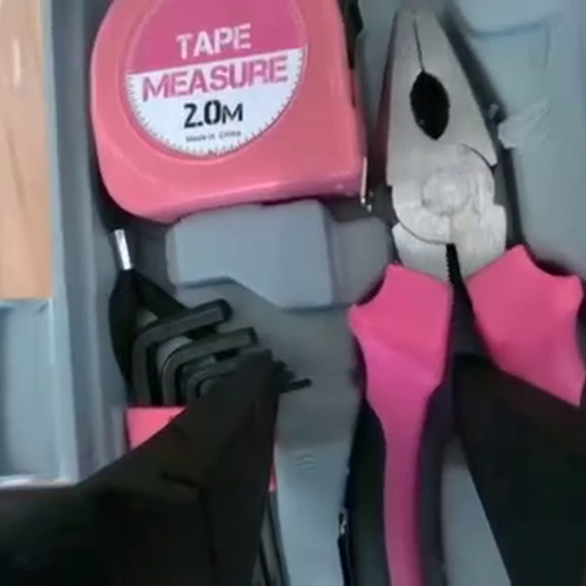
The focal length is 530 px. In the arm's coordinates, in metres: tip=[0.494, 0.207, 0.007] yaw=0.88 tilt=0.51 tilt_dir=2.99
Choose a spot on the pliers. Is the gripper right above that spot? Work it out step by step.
Pliers: pixel (464, 326)
Going straight down, the gripper lands at: (377, 383)
Offset right in the picture ≈ 0.017 m
Offset up in the picture ≈ 0.012 m
Picture right, in the arm's axes = (cos(yaw), sin(yaw)) = (cos(0.88), sin(0.88)) = (0.637, 0.771)
Picture up, in the arm's axes = (-sin(yaw), cos(yaw)) = (-0.771, 0.637)
Move = offset right × picture right + offset up × picture up = 0.017 × (0.637, 0.771) + 0.012 × (-0.771, 0.637) = (0.002, 0.021) m
New position = tip + move = (0.494, 0.207) + (0.002, 0.021) = (0.496, 0.228) m
Distance to move = √(0.002² + 0.021²) = 0.021 m
Lined up (within 0.02 m)? 0.021 ≥ 0.02, so no
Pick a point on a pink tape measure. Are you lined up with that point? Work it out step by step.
Pink tape measure: pixel (225, 113)
Going straight down, the gripper lands at: (377, 383)
Offset right in the picture ≈ -0.028 m
Offset up in the picture ≈ 0.054 m
Picture right, in the arm's axes = (cos(yaw), sin(yaw)) = (cos(0.88), sin(0.88)) = (0.637, 0.771)
Picture up, in the arm's axes = (-sin(yaw), cos(yaw)) = (-0.771, 0.637)
Move = offset right × picture right + offset up × picture up = -0.028 × (0.637, 0.771) + 0.054 × (-0.771, 0.637) = (-0.059, 0.013) m
New position = tip + move = (0.494, 0.207) + (-0.059, 0.013) = (0.435, 0.220) m
Distance to move = √((-0.059)² + 0.013²) = 0.060 m
Lined up (within 0.02 m)? 0.060 ≥ 0.02, so no
